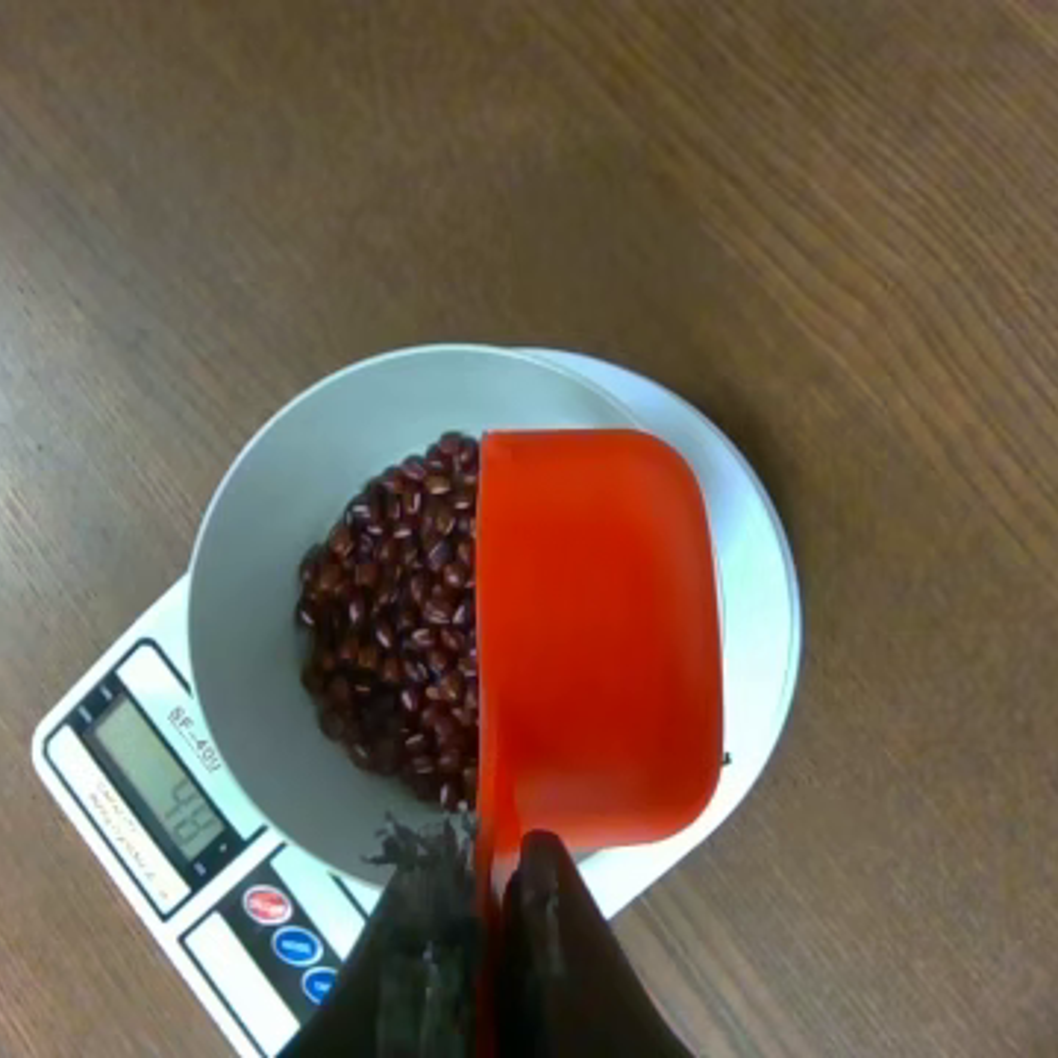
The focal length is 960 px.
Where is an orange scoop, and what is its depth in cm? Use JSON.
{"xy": [601, 603], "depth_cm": 10.8}
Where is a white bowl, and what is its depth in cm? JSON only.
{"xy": [409, 395], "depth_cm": 23.0}
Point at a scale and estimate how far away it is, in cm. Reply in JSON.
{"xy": [254, 915], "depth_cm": 27.9}
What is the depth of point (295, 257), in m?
0.314
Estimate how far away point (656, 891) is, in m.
0.276
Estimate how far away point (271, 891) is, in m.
0.277
